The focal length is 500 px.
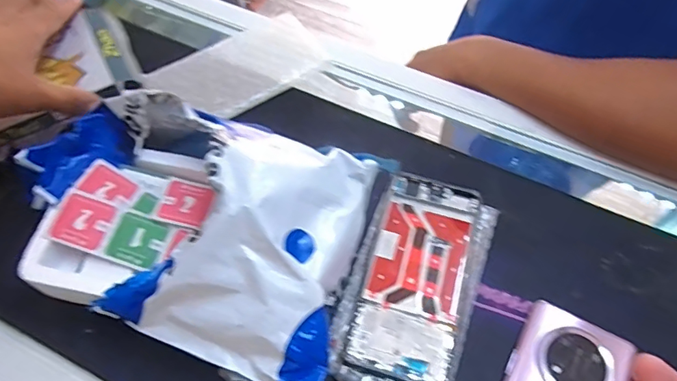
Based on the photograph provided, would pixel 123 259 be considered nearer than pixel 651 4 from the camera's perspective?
Yes

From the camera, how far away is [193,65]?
472 millimetres

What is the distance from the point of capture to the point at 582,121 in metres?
0.46

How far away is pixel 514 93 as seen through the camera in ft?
1.57

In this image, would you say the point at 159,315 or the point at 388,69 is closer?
the point at 159,315

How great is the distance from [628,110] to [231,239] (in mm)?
347

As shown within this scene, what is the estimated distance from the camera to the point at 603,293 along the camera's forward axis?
0.38 metres

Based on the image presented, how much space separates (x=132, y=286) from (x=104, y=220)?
64mm

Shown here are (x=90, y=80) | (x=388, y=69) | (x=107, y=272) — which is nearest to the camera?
(x=107, y=272)

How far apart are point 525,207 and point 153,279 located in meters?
0.30

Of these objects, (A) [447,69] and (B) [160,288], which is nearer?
(B) [160,288]

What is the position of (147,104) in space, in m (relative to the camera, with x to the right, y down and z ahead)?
(-0.135, -0.061, 0.358)

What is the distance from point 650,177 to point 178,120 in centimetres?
40.4

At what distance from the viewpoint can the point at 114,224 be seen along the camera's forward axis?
35.5cm

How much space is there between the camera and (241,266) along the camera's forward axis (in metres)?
0.31

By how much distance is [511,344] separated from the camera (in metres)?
0.36

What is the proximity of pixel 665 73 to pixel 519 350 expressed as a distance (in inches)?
9.75

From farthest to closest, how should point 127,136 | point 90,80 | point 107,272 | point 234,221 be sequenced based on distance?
1. point 90,80
2. point 127,136
3. point 107,272
4. point 234,221

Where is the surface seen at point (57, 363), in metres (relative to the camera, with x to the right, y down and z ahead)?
(-0.197, 0.122, 0.349)

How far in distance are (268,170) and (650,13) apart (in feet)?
1.48

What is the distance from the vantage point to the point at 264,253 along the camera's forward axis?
30.8 centimetres

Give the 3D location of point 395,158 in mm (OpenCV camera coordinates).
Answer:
(51, -28, 445)

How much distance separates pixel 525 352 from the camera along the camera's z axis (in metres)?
0.35
